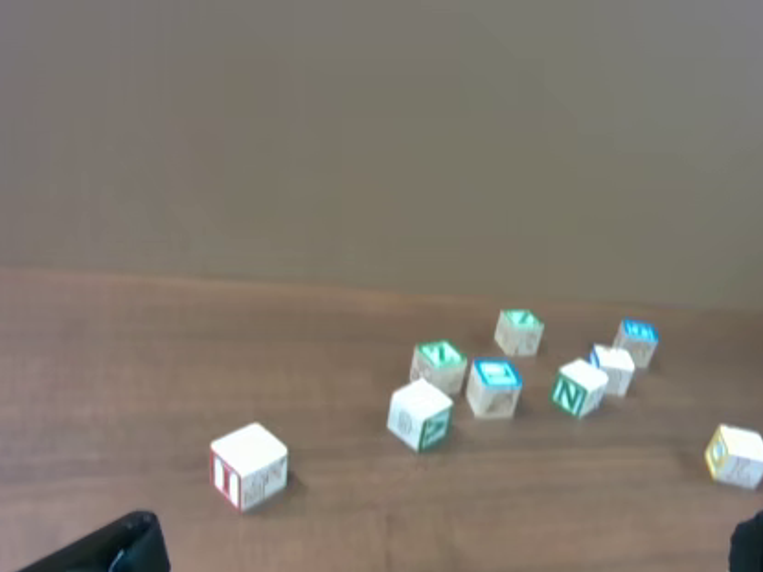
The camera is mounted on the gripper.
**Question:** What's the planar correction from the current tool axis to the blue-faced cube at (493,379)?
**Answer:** right by 2.3 cm / down by 15.2 cm

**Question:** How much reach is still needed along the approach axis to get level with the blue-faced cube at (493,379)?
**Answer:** ~30.9 cm

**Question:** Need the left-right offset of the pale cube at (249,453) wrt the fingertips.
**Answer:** left by 11.6 cm

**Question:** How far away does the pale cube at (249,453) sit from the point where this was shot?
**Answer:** ~32.4 cm

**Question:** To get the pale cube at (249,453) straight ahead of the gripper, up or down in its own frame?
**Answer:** down

